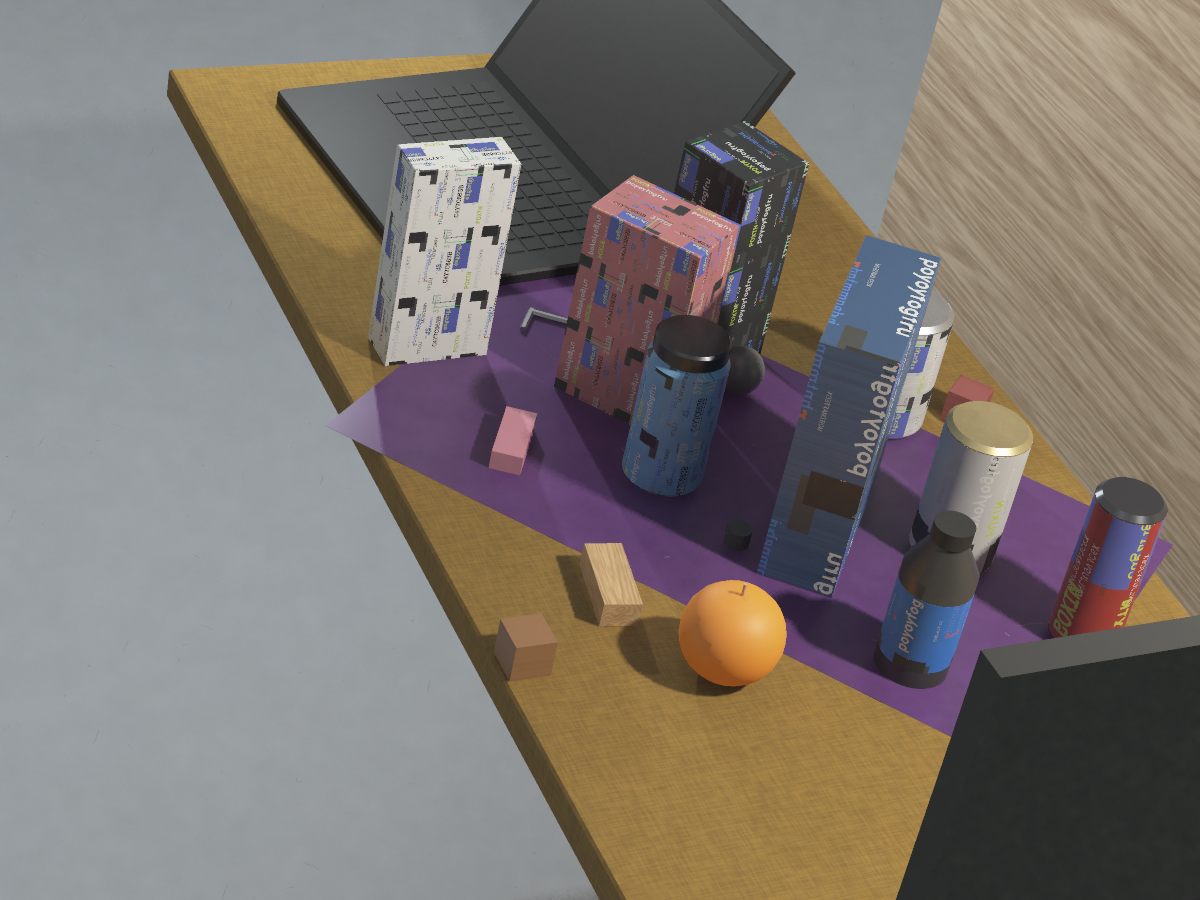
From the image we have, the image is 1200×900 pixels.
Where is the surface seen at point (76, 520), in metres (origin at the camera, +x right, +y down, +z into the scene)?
(-0.617, 0.083, 3.245)

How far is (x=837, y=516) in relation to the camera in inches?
78.19

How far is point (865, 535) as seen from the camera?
209.6cm

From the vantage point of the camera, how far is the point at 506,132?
8.072ft

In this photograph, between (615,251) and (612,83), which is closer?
(615,251)

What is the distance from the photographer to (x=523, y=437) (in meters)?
2.092

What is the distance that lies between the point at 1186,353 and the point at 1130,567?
56.6cm

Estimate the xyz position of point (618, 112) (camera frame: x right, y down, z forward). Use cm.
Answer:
(1.6, -29.6, 241.5)

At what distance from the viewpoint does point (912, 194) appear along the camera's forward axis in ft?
9.474

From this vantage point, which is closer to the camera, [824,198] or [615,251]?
[615,251]

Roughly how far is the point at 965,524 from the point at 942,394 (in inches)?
14.76

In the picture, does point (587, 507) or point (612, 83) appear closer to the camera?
point (587, 507)

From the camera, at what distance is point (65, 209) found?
3767 millimetres

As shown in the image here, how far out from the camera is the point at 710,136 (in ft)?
7.092

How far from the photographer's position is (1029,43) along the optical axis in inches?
104.79

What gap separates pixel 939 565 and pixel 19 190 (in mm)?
2188

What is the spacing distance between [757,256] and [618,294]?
0.449 ft
